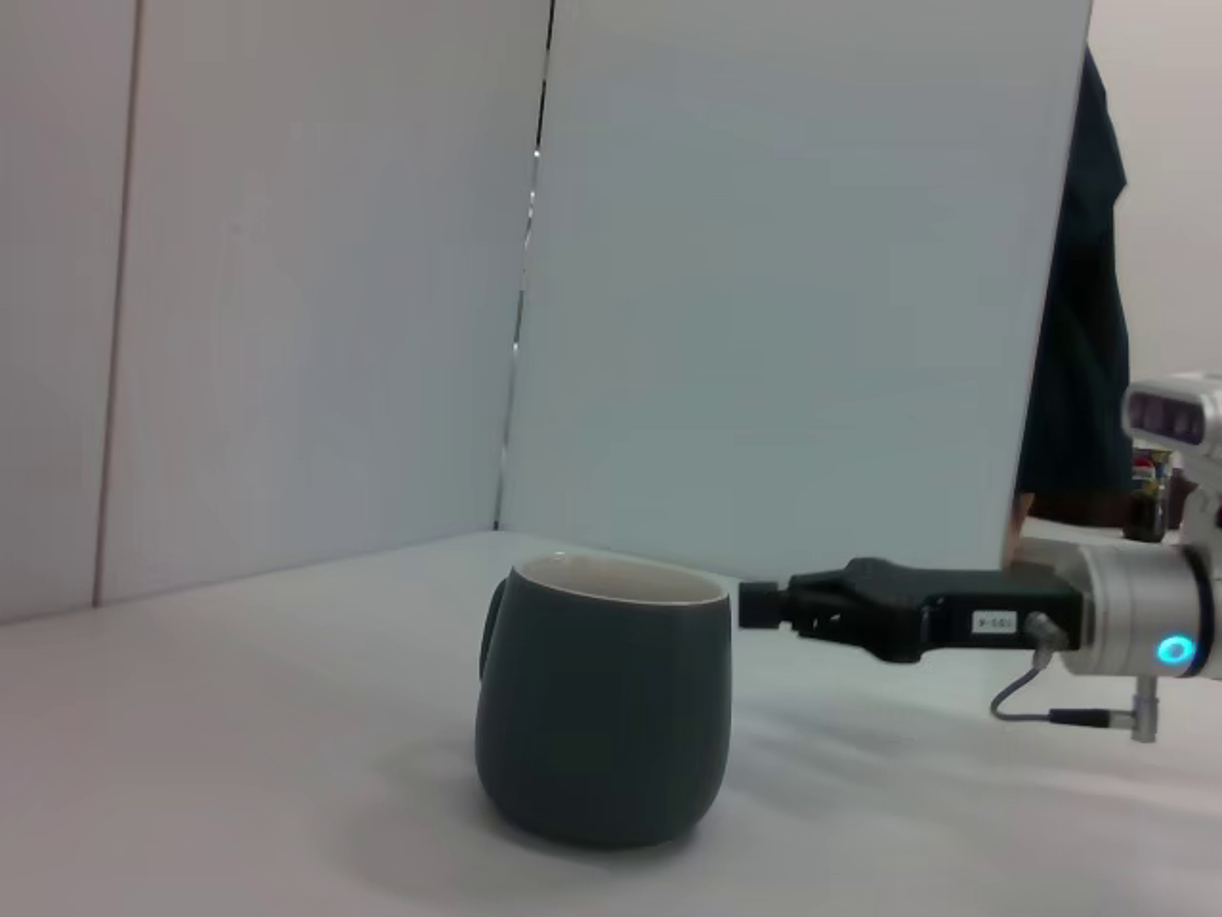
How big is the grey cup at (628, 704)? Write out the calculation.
Real size ≈ 9.1 cm
Edges: (482, 694), (730, 711)
Size in the image = √((730 - 482)² + (711 - 694)²) = 249 px
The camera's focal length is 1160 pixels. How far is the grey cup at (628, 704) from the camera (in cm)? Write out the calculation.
Depth = focal length · real size / size in the image = 1160 · 9.1 / 249 = 42.4 cm
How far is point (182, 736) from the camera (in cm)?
46.0
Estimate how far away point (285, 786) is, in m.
0.42
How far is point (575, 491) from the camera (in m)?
1.00
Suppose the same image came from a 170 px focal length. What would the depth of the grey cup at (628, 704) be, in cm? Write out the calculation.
Depth = focal length · real size / size in the image = 170 · 9.1 / 249 = 6.2 cm
